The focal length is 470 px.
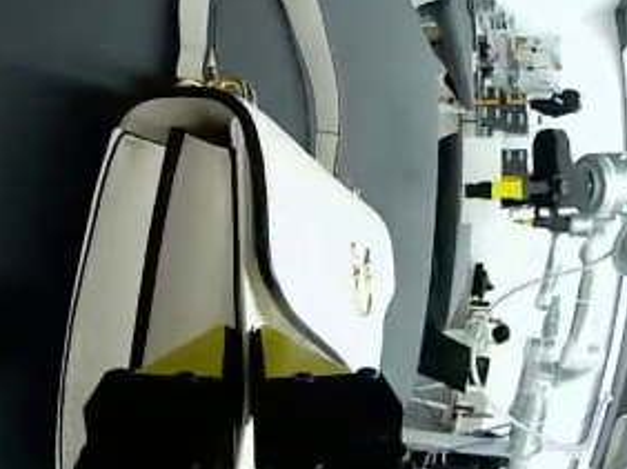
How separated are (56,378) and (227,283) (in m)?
0.068

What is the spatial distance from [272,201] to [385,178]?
39.1 centimetres

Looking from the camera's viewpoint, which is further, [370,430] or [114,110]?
[114,110]

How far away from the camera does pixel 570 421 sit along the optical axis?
4.852m

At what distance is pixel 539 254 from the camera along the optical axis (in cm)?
485.8

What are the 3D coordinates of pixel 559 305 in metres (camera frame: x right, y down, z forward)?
(1.410, 0.446, 2.419)

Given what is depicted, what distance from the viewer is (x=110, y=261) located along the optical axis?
13.2 centimetres

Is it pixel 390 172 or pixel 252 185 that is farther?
pixel 390 172

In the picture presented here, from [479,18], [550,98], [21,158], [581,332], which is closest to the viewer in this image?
[21,158]

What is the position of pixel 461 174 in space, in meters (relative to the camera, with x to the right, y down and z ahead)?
(0.526, -0.197, 1.599)

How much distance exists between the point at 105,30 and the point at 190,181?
61 mm

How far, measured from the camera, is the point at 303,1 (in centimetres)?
24.9

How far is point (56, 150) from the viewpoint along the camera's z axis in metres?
0.121

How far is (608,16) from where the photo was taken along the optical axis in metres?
4.397

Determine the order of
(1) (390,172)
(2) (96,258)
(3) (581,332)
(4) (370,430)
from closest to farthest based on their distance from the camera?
(4) (370,430) < (2) (96,258) < (1) (390,172) < (3) (581,332)

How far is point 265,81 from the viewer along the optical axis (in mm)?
236

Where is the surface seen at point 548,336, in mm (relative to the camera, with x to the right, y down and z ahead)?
(1292, 593, 2320)

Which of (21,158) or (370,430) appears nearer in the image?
(370,430)

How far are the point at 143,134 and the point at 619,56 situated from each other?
602.5 centimetres

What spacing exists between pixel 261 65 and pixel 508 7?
18.137 feet

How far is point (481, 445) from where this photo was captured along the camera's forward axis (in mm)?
2120

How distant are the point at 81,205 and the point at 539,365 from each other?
2221mm

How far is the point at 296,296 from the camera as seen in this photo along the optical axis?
13.4cm
